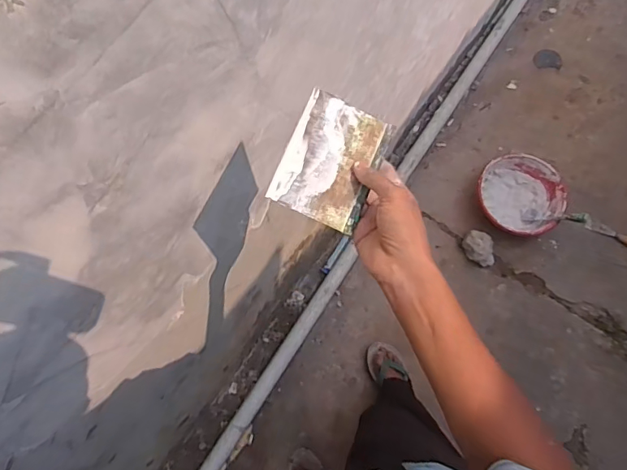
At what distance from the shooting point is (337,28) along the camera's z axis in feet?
2.189

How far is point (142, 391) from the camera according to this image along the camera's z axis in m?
0.832

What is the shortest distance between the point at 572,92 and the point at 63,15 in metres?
1.728

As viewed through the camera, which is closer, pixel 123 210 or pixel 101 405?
pixel 123 210

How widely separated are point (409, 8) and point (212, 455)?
1167mm

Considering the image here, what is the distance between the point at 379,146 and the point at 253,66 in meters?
0.184

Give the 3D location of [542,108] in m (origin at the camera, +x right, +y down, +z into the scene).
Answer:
(0.766, -0.423, 1.631)

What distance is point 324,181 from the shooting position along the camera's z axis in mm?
457

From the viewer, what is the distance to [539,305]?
1436 mm

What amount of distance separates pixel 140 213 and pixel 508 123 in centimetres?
141.6

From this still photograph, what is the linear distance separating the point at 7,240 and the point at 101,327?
229 millimetres

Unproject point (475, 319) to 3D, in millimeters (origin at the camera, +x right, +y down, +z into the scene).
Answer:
(482, 251, 1458)

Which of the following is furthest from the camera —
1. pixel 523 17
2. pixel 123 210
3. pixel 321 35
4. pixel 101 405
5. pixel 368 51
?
pixel 523 17

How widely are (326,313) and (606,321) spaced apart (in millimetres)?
794

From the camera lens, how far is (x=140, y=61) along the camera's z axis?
39.3 cm

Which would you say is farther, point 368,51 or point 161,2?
point 368,51

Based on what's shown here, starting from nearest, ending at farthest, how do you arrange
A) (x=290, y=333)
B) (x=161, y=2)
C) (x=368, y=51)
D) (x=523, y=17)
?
1. (x=161, y=2)
2. (x=368, y=51)
3. (x=290, y=333)
4. (x=523, y=17)

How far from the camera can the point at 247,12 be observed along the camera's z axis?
0.480 m

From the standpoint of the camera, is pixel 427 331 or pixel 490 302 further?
pixel 490 302

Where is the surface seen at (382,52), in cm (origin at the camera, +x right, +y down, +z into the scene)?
(12.6, -33.5, 88.9)

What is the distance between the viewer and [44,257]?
0.429m

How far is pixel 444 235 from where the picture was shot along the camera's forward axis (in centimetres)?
152.0

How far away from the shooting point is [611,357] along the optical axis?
4.586 feet
